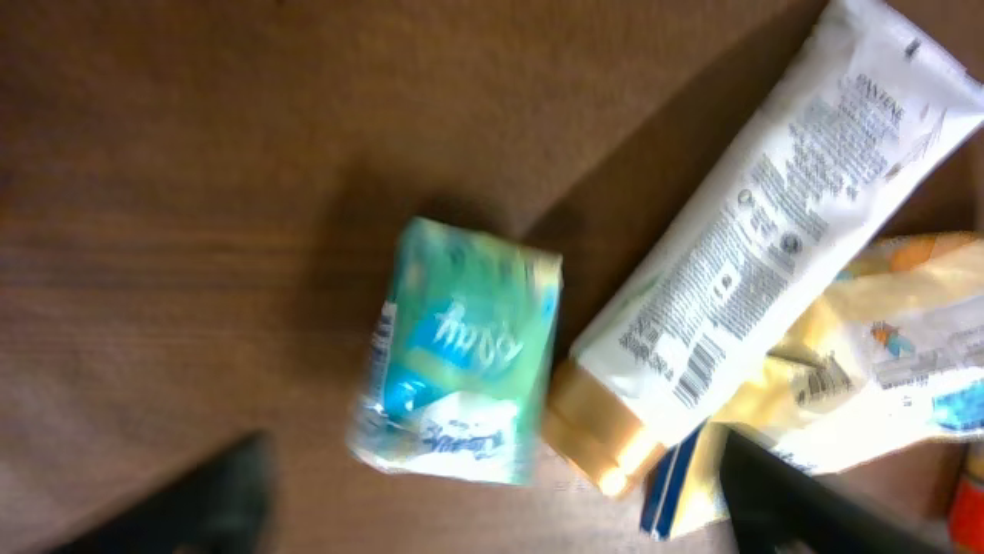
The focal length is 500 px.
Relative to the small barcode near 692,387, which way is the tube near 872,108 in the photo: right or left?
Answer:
right
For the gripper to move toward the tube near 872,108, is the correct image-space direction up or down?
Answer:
up
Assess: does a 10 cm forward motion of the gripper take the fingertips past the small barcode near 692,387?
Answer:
yes
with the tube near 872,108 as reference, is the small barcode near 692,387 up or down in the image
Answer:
down
